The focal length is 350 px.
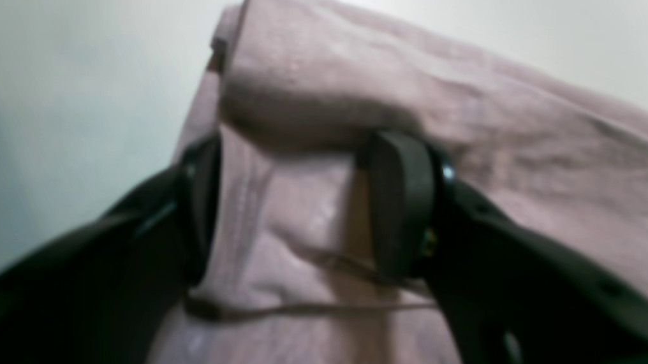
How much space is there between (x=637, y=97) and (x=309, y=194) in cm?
16.0

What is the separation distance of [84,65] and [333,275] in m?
0.110

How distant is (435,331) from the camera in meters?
0.113

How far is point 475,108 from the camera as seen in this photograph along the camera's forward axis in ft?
0.394

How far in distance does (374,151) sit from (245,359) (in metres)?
0.073

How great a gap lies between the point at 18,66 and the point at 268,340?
0.399ft

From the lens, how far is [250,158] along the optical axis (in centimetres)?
10.8

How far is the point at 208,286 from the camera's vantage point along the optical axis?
0.326 ft

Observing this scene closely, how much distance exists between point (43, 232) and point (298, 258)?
8.3 cm

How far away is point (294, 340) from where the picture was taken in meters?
0.104

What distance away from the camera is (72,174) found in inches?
4.34

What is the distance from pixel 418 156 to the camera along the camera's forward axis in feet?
0.294

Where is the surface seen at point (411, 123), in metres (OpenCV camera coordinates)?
(0.028, -0.019, 0.113)

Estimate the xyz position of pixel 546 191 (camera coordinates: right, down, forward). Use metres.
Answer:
(0.080, 0.003, 0.129)

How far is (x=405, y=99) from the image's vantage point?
0.110 metres

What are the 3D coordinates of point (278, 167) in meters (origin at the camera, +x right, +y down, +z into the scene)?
(-0.015, -0.005, 0.113)

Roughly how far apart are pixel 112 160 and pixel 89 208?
1.7 centimetres

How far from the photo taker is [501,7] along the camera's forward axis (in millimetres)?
150
